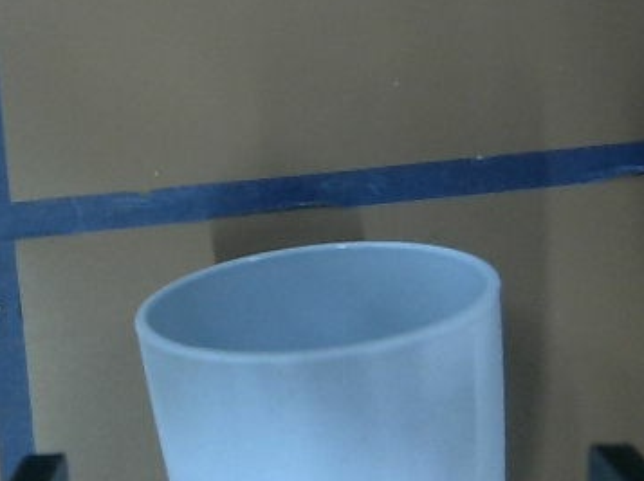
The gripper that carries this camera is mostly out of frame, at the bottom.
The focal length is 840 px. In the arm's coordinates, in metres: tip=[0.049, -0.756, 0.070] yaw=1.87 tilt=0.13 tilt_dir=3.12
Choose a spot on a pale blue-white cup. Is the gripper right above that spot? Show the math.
Pale blue-white cup: at (325, 388)
Going straight down, the gripper lands at: (322, 467)
Offset right in the image ≈ -0.001 m
Offset up in the image ≈ 0.018 m
Image right, in the arm's axes = (cos(yaw), sin(yaw)) = (cos(1.87), sin(1.87)) = (-0.295, 0.956)
Image up, in the arm's axes = (-sin(yaw), cos(yaw)) = (-0.956, -0.295)
Move = offset right × image right + offset up × image up = -0.001 × (-0.295, 0.956) + 0.018 × (-0.956, -0.295) = (-0.017, -0.006) m
New position = tip + move = (0.049, -0.756) + (-0.017, -0.006) = (0.032, -0.762) m
Distance to move = √((-0.017)² + (-0.006)²) = 0.018 m
Lined up (within 0.02 m)? 0.018 < 0.02, so yes
